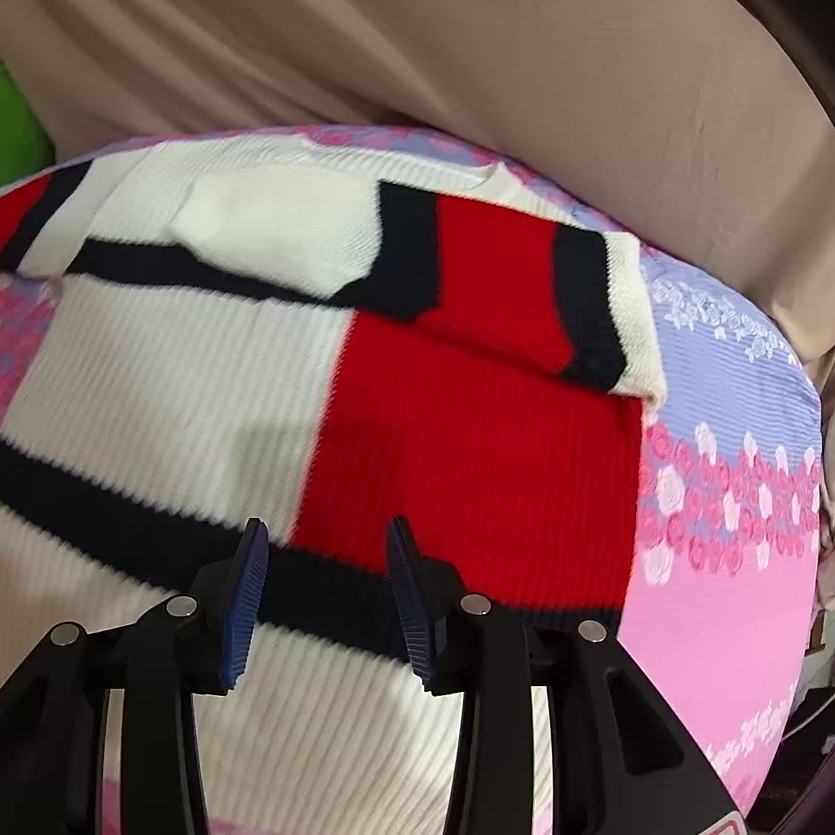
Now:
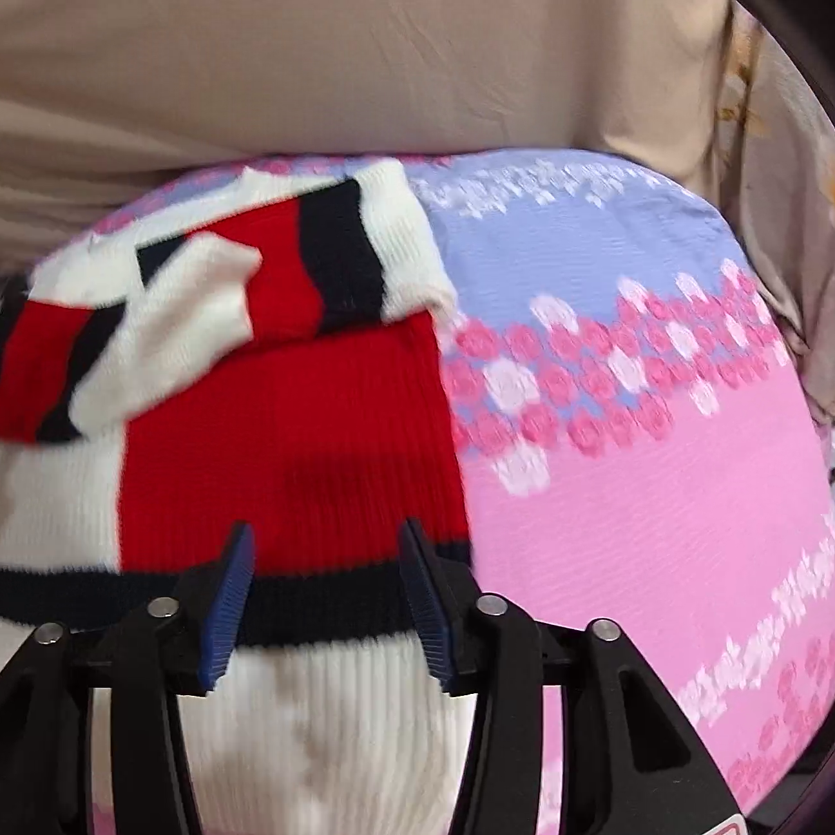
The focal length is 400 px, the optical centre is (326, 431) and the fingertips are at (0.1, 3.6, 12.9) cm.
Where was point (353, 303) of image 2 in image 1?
[598, 367]
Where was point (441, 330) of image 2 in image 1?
[639, 419]
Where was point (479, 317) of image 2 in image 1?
[665, 422]
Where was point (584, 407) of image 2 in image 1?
[702, 531]
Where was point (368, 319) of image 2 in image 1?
[598, 383]
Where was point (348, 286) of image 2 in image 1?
[594, 346]
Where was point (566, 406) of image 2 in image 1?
[693, 524]
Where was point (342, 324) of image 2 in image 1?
[575, 376]
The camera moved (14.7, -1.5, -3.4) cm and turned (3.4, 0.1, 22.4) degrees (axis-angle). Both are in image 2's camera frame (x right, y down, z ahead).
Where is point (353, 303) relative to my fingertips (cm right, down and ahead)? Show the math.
Match in image 1: (598, 367)
Lens distortion: too large to triangulate
Estimated depth ≈ 29.4 cm
Right of the camera ≈ 2.1 cm
Down from the camera ≈ -9.8 cm
Offset = (right, down, depth) − fingertips = (2.1, -9.8, 29.4) − (0.1, 3.6, 12.9) = (2.0, -13.4, 16.5) cm
Between the fingers? no
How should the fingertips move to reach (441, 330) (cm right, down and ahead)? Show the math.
Match in image 1: (639, 419)
Lens distortion: too large to triangulate
Estimated depth ≈ 29.1 cm
Right of the camera ≈ 8.9 cm
Down from the camera ≈ -7.8 cm
Offset = (right, down, depth) − fingertips = (8.9, -7.8, 29.1) − (0.1, 3.6, 12.9) = (8.8, -11.4, 16.2) cm
Between the fingers? no
